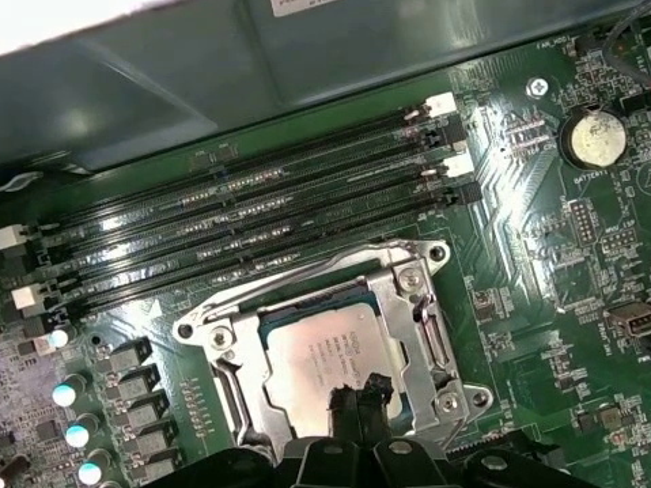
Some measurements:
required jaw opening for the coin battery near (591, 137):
2 cm
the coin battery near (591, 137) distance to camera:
19 cm
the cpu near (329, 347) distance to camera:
19 cm
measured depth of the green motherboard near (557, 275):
20 cm
